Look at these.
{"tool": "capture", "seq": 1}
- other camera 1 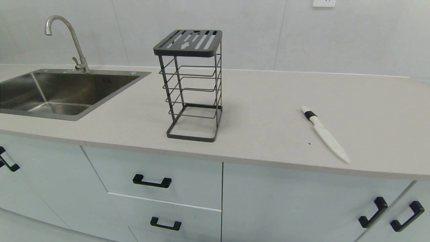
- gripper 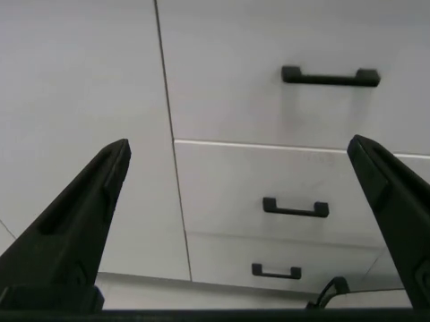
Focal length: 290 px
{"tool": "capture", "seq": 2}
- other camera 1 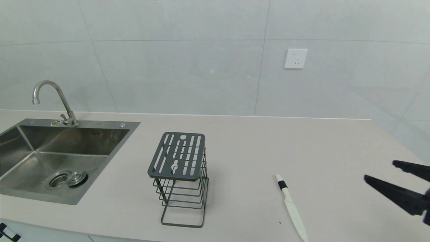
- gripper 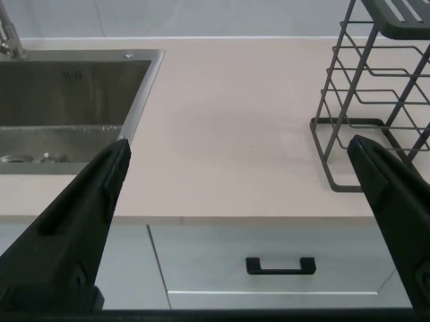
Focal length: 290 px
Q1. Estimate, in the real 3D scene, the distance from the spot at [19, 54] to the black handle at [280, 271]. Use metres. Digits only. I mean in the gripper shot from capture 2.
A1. 0.736

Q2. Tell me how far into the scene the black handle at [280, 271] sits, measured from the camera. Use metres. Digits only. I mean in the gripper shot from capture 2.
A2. 0.435

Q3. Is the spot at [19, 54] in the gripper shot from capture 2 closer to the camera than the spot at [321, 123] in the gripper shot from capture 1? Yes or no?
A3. No.

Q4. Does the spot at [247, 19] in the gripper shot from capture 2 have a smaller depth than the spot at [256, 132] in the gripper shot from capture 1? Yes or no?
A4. No.

